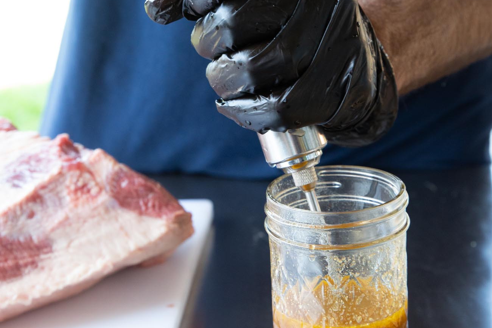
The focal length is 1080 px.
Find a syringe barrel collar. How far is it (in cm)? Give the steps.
Location: (292, 148)
Opposite edges: (262, 150), (326, 143)
Span in pixels = √((326 − 262)² + (150 − 143)²) = 64 px
Physical span ≈ 3.1 cm
Depth = focal length × physical span / span in pixels = 1080 × 3.1 / 64 = 52.3 cm
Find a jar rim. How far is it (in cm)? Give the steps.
Location: (320, 217)
Opposite edges: (264, 209), (406, 194)
Span in pixels = √((406 − 264)² + (209 − 194)²) = 143 px
Physical span ≈ 6.8 cm
Depth = focal length × physical span / span in pixels = 1080 × 6.8 / 143 = 51.4 cm
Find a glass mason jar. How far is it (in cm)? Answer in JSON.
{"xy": [340, 312], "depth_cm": 51.0}
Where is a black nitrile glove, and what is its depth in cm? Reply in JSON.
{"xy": [282, 37], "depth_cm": 50.5}
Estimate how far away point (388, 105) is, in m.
0.62
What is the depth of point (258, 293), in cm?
67.7
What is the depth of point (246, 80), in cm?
50.9
